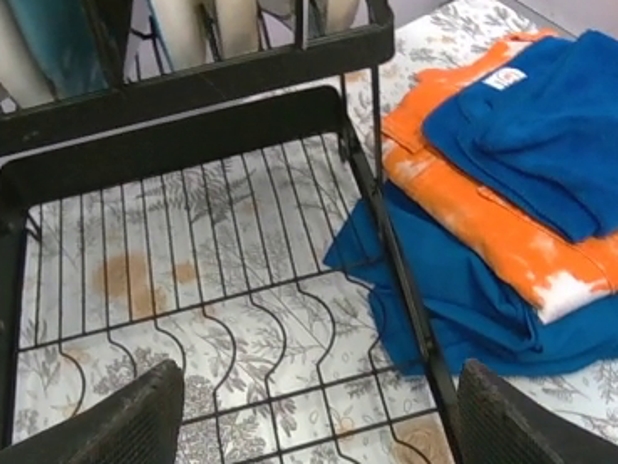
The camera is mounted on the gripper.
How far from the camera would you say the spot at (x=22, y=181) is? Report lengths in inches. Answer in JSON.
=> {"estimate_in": 21.5}
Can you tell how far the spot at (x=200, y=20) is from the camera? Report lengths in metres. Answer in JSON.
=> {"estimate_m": 0.271}
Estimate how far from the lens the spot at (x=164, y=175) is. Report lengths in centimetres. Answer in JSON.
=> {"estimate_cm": 60.6}
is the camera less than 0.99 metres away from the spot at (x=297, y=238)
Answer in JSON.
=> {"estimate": true}
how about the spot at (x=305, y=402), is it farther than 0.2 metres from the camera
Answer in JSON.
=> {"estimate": true}
